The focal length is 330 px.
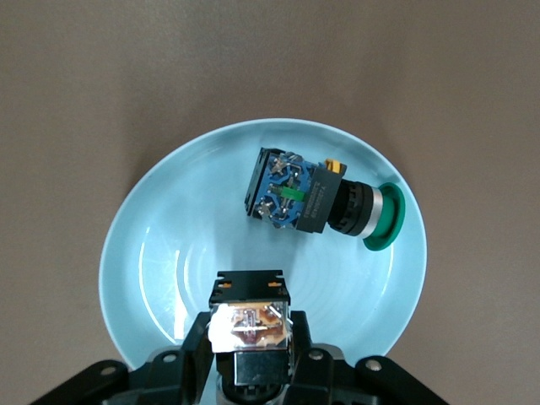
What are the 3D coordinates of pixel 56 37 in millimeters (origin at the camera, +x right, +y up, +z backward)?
(-98, 76, -147)

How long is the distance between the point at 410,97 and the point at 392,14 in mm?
44

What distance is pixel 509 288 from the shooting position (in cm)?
24.1

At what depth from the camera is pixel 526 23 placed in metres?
0.183

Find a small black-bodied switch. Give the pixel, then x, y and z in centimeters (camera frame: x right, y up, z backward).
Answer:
[250,314], at (-0.9, -4.4, -13.4)

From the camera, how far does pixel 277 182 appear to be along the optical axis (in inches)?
6.11

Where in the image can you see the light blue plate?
(152, 253)

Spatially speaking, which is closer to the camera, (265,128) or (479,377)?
(265,128)

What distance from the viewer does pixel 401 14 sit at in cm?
17.0

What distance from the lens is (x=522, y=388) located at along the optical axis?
0.911 feet

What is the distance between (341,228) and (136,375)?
112 millimetres

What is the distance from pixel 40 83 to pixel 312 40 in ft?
0.434

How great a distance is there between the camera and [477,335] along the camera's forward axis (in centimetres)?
25.0

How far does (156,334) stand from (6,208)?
10.6cm

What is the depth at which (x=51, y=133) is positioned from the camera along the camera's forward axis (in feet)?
0.519

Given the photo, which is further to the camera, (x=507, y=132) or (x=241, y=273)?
(x=507, y=132)

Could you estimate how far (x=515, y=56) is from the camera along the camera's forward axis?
188mm

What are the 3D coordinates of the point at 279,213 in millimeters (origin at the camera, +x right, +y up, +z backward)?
(3, -4, -157)

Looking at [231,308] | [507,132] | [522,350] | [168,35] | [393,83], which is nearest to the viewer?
[231,308]
